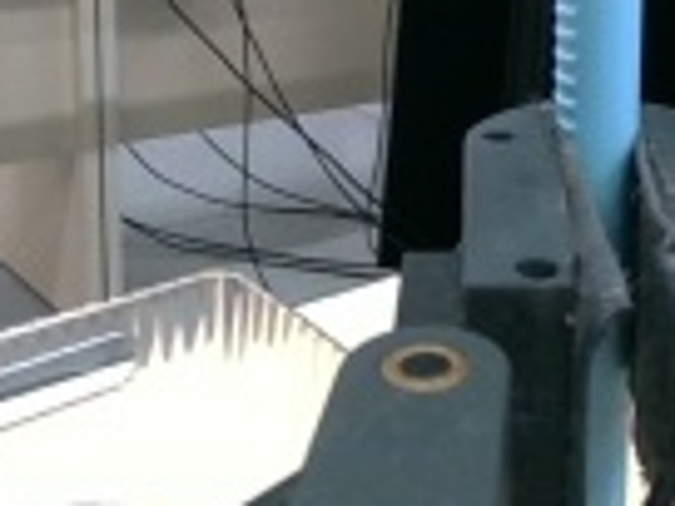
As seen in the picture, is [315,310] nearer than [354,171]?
Yes

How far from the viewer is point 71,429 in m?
0.268

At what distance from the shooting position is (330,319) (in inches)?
20.14

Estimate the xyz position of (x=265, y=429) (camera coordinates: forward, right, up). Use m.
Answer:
(0.285, -0.017, -0.044)

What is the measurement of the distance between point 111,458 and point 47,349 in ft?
0.115

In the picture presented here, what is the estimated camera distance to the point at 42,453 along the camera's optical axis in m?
0.265

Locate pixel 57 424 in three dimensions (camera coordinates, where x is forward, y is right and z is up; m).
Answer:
(0.265, -0.062, -0.038)

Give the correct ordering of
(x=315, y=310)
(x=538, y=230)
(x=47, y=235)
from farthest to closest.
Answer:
1. (x=47, y=235)
2. (x=315, y=310)
3. (x=538, y=230)

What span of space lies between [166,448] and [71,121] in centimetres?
137.8

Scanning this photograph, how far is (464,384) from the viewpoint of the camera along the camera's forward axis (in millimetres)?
71

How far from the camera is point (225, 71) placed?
1.689m

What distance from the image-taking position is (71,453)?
0.270 metres

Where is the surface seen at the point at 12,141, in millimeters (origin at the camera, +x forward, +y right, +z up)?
(1567, -442, 159)

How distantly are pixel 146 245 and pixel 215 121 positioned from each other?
322mm

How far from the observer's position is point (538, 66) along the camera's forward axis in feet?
4.657

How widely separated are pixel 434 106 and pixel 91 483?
1252 mm

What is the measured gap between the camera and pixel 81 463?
272 millimetres

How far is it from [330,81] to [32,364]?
1.572 m

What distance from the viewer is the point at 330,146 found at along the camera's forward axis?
1.880 m

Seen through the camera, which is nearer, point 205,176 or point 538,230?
point 538,230

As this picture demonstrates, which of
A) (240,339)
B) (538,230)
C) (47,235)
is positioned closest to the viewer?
(538,230)
